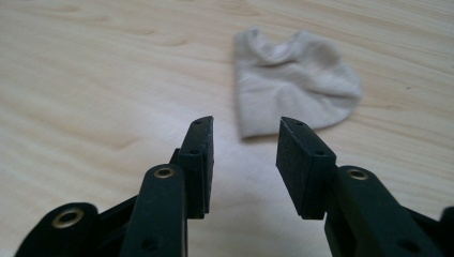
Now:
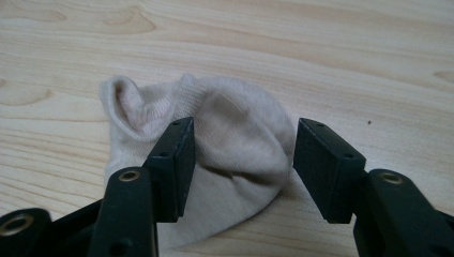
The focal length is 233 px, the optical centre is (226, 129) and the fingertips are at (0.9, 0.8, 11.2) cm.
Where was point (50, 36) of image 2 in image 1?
[183, 9]
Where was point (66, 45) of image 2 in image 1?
[195, 16]
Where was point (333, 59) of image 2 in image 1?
[382, 49]
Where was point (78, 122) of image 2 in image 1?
[206, 60]
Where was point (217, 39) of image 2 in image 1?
[302, 27]
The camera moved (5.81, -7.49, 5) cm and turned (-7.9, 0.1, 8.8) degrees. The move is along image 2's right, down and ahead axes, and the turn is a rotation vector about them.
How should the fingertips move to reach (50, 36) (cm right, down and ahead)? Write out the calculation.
Match in image 1: (183, 9)
Lens distortion: small
Corrected for the turn = (183, 9) rotated by (7.9, -0.1, -8.8) degrees = (157, -26)
Shift in x = 157 - 50 = 107 px
Pixels from centre = 157 - 226 = -69 px
Depth = (focal length * move right - pixels from centre * move ahead) / shift = (233 * 5.81 - (-69) * 5) / 107 = (1353.73 - (-345)) / 107 = 1698.73 / 107 = 15.9 cm
Right of the camera = (x - centre x) * depth / focal length = (50 - 226) * 15.9 / 233 = -12.0 cm
Down from the camera = (y - centre y) * depth / focal length = (36 - 129) * 15.9 / 233 = -6.3 cm
From the fingertips = (right, down, depth) - fingertips = (-12.0, -6.3, 15.9) - (0.9, 0.8, 11.2) = (-12.9, -7.1, 4.7) cm
Between the fingers? no
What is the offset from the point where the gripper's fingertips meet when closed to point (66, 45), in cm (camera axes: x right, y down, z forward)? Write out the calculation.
Match in image 1: (195, 16)
Lens distortion: small
Corrected for the turn = (195, 16) rotated by (7.9, -0.1, -8.8) degrees = (171, -20)
Shift in x = 171 - 66 = 105 px
Pixels from centre = 171 - 226 = -55 px
Depth = (focal length * move right - pixels from centre * move ahead) / shift = (233 * 5.81 - (-55) * 5) / 105 = (1353.73 - (-275)) / 105 = 1628.73 / 105 = 15.5 cm
Right of the camera = (x - centre x) * depth / focal length = (66 - 226) * 15.5 / 233 = -10.6 cm
Down from the camera = (y - centre y) * depth / focal length = (45 - 129) * 15.5 / 233 = -5.6 cm
From the fingertips = (right, down, depth) - fingertips = (-10.6, -5.6, 15.5) - (0.9, 0.8, 11.2) = (-11.5, -6.4, 4.3) cm
Between the fingers? no
